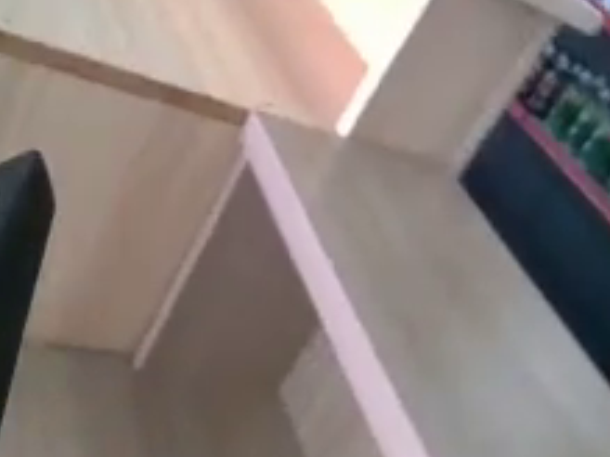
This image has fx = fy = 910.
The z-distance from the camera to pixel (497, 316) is 537 mm.
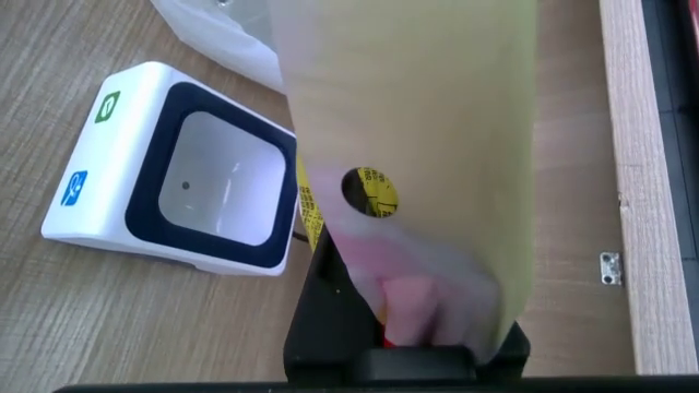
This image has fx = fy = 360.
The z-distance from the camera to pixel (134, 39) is 190 mm.
